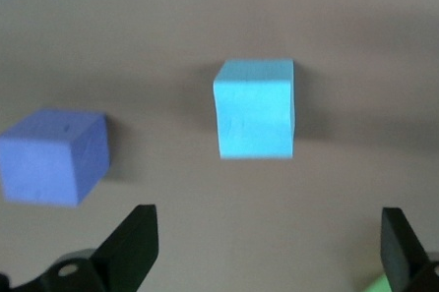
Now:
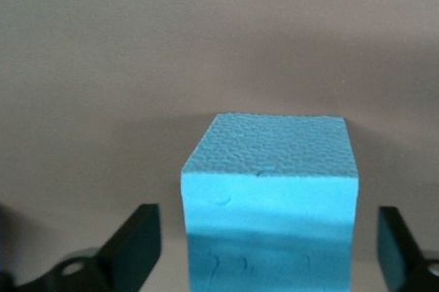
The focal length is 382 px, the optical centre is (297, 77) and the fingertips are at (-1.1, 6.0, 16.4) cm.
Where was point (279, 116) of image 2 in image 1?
[258, 59]
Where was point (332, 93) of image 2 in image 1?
[285, 46]
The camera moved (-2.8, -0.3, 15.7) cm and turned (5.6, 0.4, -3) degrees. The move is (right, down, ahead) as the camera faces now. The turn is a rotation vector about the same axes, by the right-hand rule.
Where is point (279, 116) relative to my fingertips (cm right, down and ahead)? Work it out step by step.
Match in image 1: (258, 59)
Lens distortion: small
Corrected for the turn = (258, 59) rotated by (-5.6, -0.4, 3) degrees = (255, 94)
Parallax in x = 255 − 279 = -24 px
Pixels from centre = 255 − 297 = -42 px
Depth = (focal length × move right − pixels from centre × move ahead) / parallax = (382 × (-2.8) − (-42) × 15.7) / (-24) = (-1069.6 − (-659.4)) / (-24) = -410.2 / (-24) = 17.1 cm
Right of the camera = (x − centre x) × depth / focal length = (279 − 297) × 17.1 / 382 = -0.8 cm
Down from the camera = (y − centre y) × depth / focal length = (116 − 77) × 17.1 / 382 = 1.7 cm
From the fingertips = (right, down, depth) − fingertips = (-0.8, 1.7, 17.1) − (-1.1, 6.0, 16.4) = (0.3, -4.3, 0.7) cm
If I closed now, would that point be between the fingertips? no
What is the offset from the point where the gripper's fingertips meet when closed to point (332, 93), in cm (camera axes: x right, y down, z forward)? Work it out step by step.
Match in image 1: (285, 46)
Lens distortion: small
Corrected for the turn = (285, 46) rotated by (-5.6, -0.4, 3) degrees = (283, 83)
Parallax in x = 283 − 332 = -49 px
Pixels from centre = 283 − 297 = -14 px
Depth = (focal length × move right − pixels from centre × move ahead) / parallax = (382 × (-2.8) − (-14) × 15.7) / (-49) = (-1069.6 − (-219.8)) / (-49) = -849.8 / (-49) = 17.3 cm
Right of the camera = (x − centre x) × depth / focal length = (332 − 297) × 17.3 / 382 = 1.6 cm
Down from the camera = (y − centre y) × depth / focal length = (93 − 77) × 17.3 / 382 = 0.7 cm
From the fingertips = (right, down, depth) − fingertips = (1.6, 0.7, 17.3) − (-1.1, 6.0, 16.4) = (2.7, -5.3, 0.9) cm
If I closed now, would that point be between the fingertips? no
